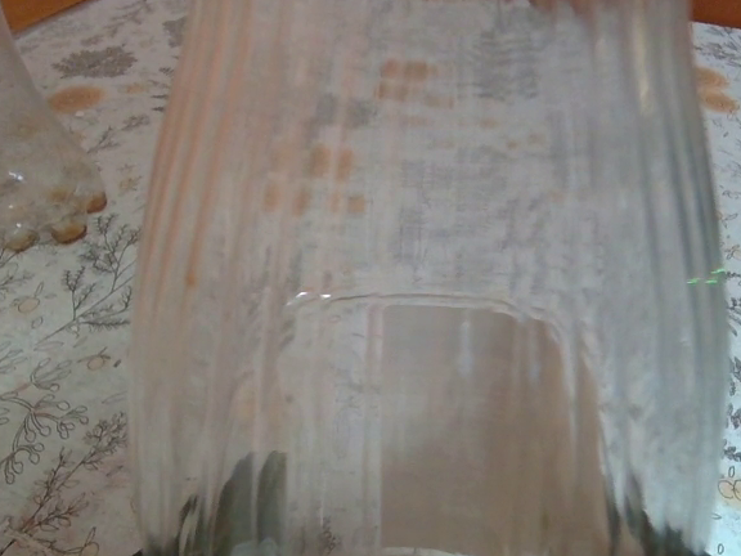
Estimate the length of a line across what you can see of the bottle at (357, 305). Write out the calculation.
Real size ≈ 28.6 cm
Edge pixels: (135, 305), (723, 305)
Apparent size = 723 − 135 = 588 px
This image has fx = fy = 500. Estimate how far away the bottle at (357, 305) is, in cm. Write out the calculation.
Depth = focal length × real size ÷ apparent size = 500 × 28.6 ÷ 588 = 24.3 cm
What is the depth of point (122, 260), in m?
0.26
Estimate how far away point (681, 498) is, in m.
0.18
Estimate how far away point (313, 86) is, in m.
0.35
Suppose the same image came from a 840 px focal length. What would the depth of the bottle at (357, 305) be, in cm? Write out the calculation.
Depth = focal length × real size ÷ apparent size = 840 × 28.6 ÷ 588 = 40.9 cm
